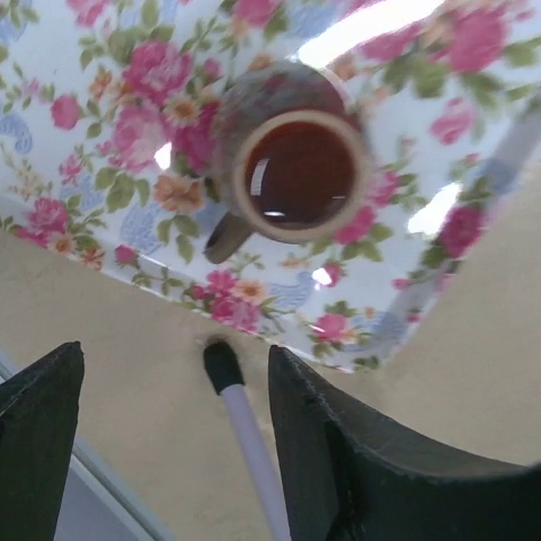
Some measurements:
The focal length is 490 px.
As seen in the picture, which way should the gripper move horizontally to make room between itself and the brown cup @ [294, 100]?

left

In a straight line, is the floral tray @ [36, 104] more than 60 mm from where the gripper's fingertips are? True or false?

true

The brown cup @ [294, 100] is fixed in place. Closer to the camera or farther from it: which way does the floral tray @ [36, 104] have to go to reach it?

closer

